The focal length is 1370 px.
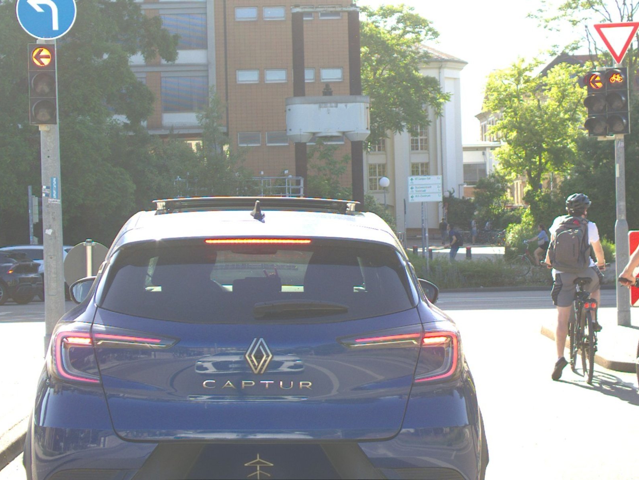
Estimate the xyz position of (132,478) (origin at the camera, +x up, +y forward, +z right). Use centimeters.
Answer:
(-83, 481, -66)

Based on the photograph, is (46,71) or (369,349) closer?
(369,349)

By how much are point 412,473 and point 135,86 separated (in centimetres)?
5532

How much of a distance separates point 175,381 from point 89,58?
167 feet

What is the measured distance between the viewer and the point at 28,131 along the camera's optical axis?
5263 cm

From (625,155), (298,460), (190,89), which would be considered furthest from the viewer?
(190,89)

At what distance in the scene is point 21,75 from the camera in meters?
56.3

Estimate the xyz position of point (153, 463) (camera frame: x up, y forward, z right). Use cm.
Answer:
(-78, 485, -59)

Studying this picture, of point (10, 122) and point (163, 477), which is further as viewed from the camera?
point (10, 122)

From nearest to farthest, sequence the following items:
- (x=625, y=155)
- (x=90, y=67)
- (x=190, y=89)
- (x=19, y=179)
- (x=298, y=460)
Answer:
(x=298, y=460)
(x=625, y=155)
(x=19, y=179)
(x=90, y=67)
(x=190, y=89)

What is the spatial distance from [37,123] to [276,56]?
1135 inches

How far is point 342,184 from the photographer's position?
222 feet

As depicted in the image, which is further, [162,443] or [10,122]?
[10,122]

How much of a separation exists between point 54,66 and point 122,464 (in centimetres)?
5065

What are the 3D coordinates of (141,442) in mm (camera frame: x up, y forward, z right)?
(-704, 4790, -624)

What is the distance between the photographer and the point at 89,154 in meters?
52.4

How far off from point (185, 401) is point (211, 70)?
75.5m

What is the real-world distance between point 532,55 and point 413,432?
68.8 meters

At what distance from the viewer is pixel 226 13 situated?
7929 centimetres

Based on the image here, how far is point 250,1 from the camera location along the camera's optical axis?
79.3 meters

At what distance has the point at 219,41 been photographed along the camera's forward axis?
79.5 meters

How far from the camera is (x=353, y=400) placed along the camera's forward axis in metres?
4.94

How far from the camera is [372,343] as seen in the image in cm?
494
